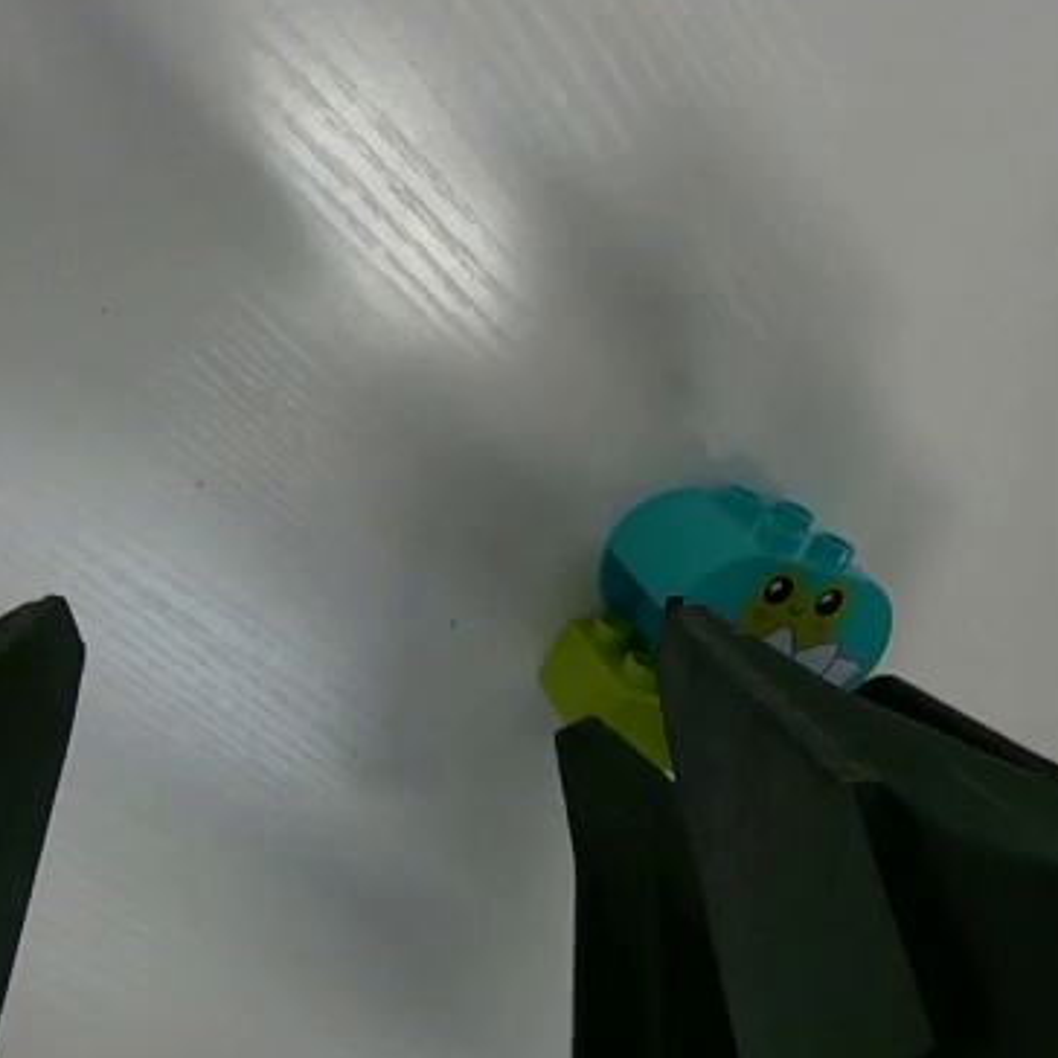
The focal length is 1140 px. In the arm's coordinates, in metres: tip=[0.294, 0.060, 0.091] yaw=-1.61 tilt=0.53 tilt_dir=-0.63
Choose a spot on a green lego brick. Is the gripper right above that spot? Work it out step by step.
Green lego brick: pixel (600, 675)
Going straight down, the gripper lands at: (241, 399)
Error right in the image: about 0.074 m
Error up in the image: about -0.069 m
Image right, in the arm's axes = (cos(yaw), sin(yaw)) = (cos(-1.61), sin(-1.61)) = (-0.039, -0.999)
Image up, in the arm's axes = (-sin(yaw), cos(yaw)) = (0.999, -0.039)
Move = error right * image right + error up * image up = 0.074 * (-0.039, -0.999) + (-0.069) * (0.999, -0.039) = (-0.072, -0.071) m
Target = tip + move = (0.294, 0.060) + (-0.072, -0.071) = (0.222, -0.011) m
Length of the move = sqrt((-0.072)^2 + (-0.071)^2) = 0.101 m
Lined up (within 0.02 m)? 0.101 >= 0.02, so no
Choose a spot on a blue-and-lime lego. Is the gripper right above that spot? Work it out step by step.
Blue-and-lime lego: pixel (742, 553)
Going straight down, the gripper lands at: (241, 399)
Error right in the image: about 0.099 m
Error up in the image: about -0.036 m
Image right, in the arm's axes = (cos(yaw), sin(yaw)) = (cos(-1.61), sin(-1.61)) = (-0.039, -0.999)
Image up, in the arm's axes = (-sin(yaw), cos(yaw)) = (0.999, -0.039)
Move = error right * image right + error up * image up = 0.099 * (-0.039, -0.999) + (-0.036) * (0.999, -0.039) = (-0.040, -0.097) m
Target = tip + move = (0.294, 0.060) + (-0.040, -0.097) = (0.254, -0.037) m
Length of the move = sqrt((-0.040)^2 + (-0.097)^2) = 0.105 m
Lined up (within 0.02 m)? 0.105 >= 0.02, so no
